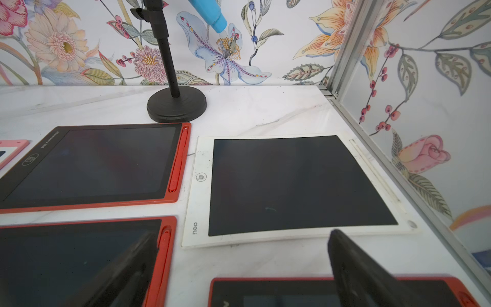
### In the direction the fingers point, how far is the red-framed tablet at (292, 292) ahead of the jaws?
0.7 in

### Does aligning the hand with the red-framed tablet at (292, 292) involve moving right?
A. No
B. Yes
B

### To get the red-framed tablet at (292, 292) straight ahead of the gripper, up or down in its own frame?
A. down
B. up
A

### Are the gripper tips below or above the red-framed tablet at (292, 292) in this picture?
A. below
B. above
B

